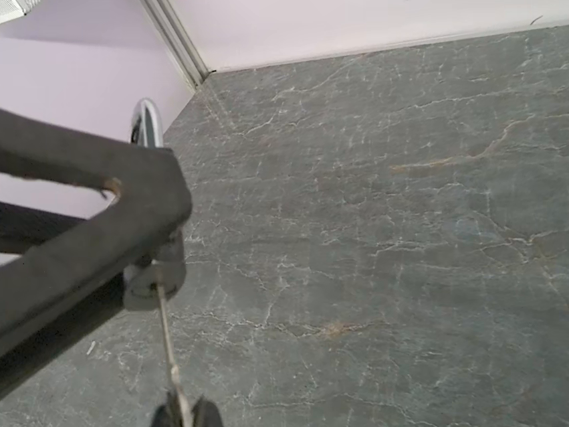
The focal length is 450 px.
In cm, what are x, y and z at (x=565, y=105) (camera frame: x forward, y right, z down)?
(44.5, 23.1, -9.0)

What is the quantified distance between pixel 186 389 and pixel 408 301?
199 mm

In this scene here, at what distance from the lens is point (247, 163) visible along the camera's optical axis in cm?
58.0

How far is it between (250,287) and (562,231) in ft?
0.80

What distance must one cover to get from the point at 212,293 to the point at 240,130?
0.834 ft

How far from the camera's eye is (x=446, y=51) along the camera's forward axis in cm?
55.7

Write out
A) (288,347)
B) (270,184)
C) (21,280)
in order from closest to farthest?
(21,280)
(288,347)
(270,184)

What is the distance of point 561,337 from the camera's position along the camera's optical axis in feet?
1.09

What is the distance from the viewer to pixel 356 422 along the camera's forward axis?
341 mm

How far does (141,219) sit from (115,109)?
700mm

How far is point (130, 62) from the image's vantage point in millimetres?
731

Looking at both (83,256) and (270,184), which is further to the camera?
(270,184)

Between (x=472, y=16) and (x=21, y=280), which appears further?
(x=472, y=16)

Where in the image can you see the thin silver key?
(167, 334)

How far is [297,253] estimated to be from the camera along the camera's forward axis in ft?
1.49

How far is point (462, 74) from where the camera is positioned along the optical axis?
52.2cm

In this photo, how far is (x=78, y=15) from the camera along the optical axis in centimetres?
64.5

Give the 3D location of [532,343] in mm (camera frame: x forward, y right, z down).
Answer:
(336, 149, 74)
